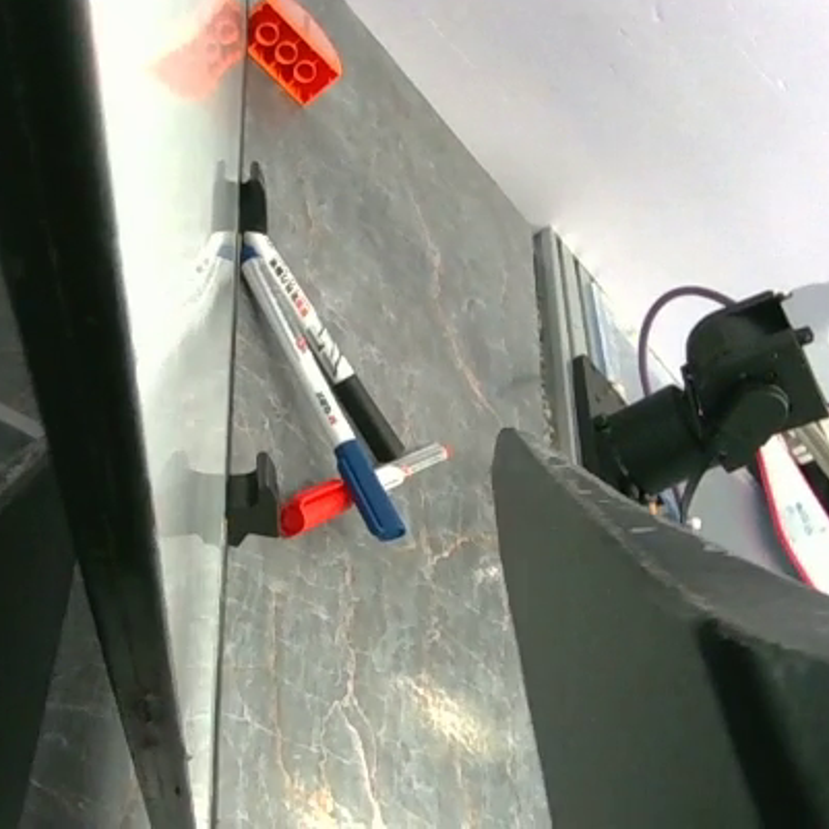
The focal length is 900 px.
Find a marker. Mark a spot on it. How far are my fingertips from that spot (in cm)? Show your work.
Where the fingertips would meet: at (287, 447), depth ~ 14.9 cm
Marker: at (354, 466), depth ~ 35.2 cm
Forward = object depth - fingertip depth = 35.2 - 14.9 = 20.3 cm
Right of the fingertips ~ 2.3 cm
Down from the fingertips ~ 3.2 cm
Total distance = sqrt(forward**2 + right**2 + down**2) = sqrt(20.3**2 + 2.3**2 + 3.2**2) = 20.7 cm
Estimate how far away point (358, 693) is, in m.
0.312
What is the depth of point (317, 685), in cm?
29.9
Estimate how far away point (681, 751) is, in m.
0.076
